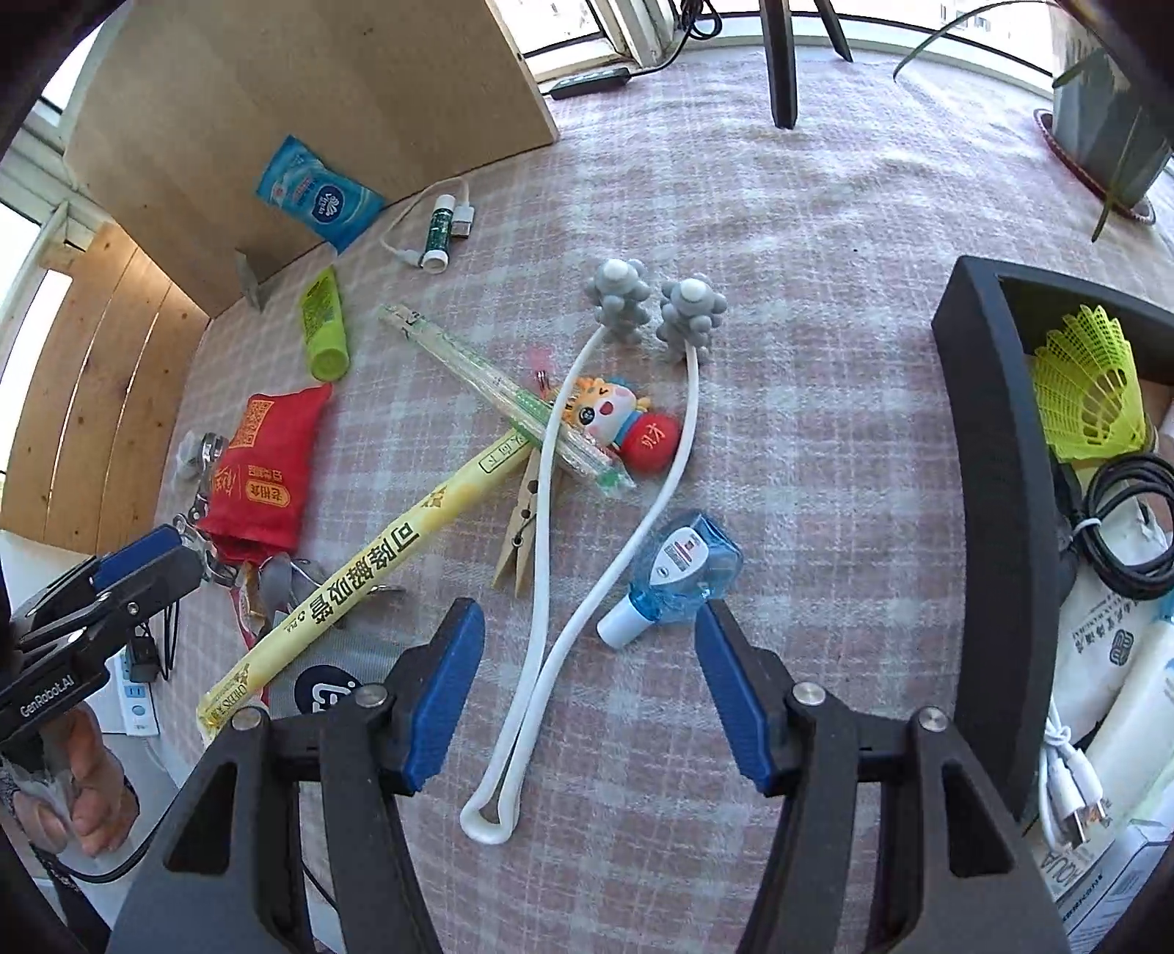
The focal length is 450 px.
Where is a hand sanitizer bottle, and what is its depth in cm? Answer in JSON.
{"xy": [682, 568], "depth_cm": 14.1}
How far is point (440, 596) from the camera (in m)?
0.19
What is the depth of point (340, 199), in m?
0.28
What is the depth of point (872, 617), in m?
0.13
